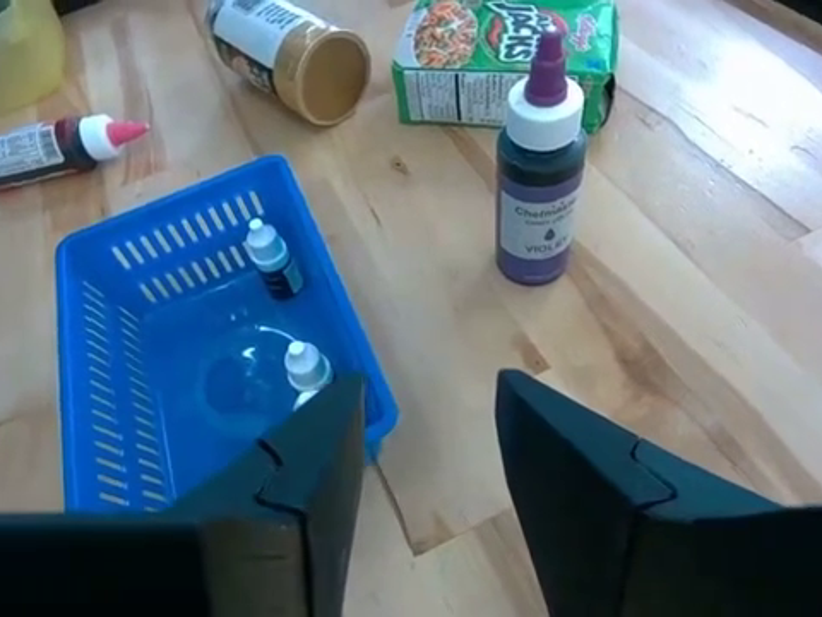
Getting the TCP in line with the purple bottle near [540, 172] takes 47 mm right and 28 mm up.
Measured along the approach axis, the fingertips are short of the purple bottle near [540, 172] by 120 mm.
The forward offset of the blue tray near [137, 395] from the gripper's fingertips along the gripper's pointing direction is 125 mm.
The side-to-side move that centers the gripper on the blue tray near [137, 395] is 125 mm left.
